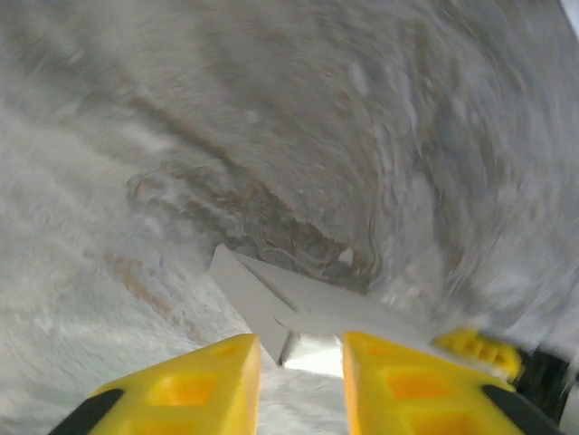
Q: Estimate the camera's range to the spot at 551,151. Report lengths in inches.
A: 21.2 in
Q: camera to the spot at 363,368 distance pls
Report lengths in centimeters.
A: 6.9 cm
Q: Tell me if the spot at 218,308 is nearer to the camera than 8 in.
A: no
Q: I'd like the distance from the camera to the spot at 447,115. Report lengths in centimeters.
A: 40.4 cm
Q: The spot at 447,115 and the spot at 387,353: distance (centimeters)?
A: 39.1 cm
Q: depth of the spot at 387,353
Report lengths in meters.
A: 0.076 m
